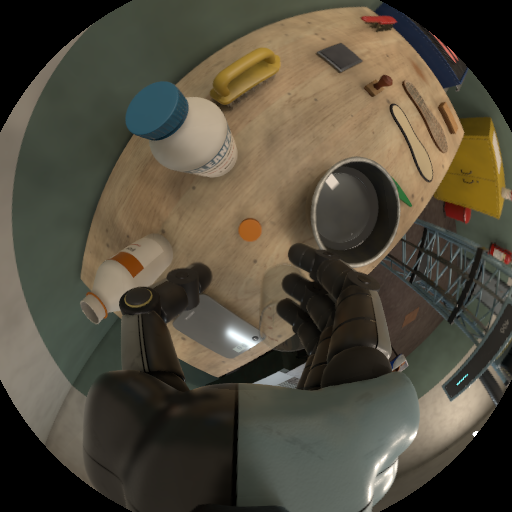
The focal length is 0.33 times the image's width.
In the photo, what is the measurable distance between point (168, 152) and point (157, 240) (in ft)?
0.744

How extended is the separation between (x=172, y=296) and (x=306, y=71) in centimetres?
45.5

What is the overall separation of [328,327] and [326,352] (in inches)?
0.94

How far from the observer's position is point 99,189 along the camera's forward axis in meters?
0.266

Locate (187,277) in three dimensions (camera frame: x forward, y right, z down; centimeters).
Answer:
(12.2, -5.2, 1.6)

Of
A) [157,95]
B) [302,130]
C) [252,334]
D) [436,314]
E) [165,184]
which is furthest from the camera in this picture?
[436,314]

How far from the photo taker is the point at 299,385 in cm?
8.6

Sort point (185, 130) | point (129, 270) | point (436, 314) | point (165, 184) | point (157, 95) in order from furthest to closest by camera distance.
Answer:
point (436, 314)
point (165, 184)
point (129, 270)
point (185, 130)
point (157, 95)

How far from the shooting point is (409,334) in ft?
6.600

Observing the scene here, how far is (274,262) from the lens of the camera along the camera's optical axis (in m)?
0.362

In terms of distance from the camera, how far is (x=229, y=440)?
0.014 m

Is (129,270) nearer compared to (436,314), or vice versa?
(129,270)

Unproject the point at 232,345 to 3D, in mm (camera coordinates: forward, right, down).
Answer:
(441, -67, 256)

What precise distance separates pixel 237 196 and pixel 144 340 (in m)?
0.290

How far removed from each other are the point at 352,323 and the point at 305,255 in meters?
0.081

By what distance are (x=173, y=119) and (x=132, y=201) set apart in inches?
12.32

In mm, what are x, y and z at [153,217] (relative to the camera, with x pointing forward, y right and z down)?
(315, -219, -82)

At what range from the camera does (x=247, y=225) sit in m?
0.314

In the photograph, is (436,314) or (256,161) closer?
(256,161)

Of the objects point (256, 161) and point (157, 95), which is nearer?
point (157, 95)

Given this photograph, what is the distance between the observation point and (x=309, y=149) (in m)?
0.273

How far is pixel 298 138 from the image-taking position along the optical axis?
0.867 ft

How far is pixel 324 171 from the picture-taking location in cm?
26.5
